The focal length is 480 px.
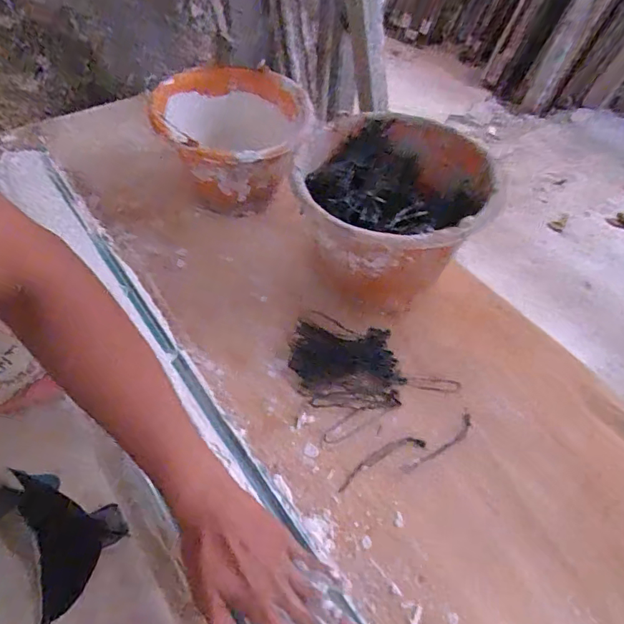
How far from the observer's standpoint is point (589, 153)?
229.3cm

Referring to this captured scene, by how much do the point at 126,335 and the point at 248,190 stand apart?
0.428 metres

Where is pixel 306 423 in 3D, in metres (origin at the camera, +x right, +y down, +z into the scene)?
(-0.007, 0.141, 0.601)

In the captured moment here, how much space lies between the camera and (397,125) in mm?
675

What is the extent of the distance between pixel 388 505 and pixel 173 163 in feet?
2.497

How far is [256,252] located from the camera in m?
0.787

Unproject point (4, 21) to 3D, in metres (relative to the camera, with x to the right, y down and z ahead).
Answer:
(-0.649, -0.612, 1.001)

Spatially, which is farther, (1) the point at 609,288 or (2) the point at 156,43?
(1) the point at 609,288

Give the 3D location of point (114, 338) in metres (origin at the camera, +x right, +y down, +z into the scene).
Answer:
(-0.168, 0.023, 0.405)

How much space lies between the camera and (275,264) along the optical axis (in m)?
0.760

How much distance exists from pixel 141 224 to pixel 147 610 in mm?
963

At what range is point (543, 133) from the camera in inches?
94.54

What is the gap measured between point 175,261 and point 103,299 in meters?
0.376

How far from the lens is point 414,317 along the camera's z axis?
681 millimetres

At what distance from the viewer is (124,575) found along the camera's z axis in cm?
121.2

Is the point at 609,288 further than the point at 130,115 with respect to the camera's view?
Yes

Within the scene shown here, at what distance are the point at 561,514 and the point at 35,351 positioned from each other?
22.63 inches

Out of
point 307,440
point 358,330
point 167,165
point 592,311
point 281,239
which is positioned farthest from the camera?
point 592,311

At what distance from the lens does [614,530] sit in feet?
1.771

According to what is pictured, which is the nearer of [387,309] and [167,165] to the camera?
[387,309]

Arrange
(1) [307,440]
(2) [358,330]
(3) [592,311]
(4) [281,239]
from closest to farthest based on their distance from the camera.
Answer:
(1) [307,440] < (2) [358,330] < (4) [281,239] < (3) [592,311]

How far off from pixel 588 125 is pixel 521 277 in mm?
1190

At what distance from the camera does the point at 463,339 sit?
675 mm
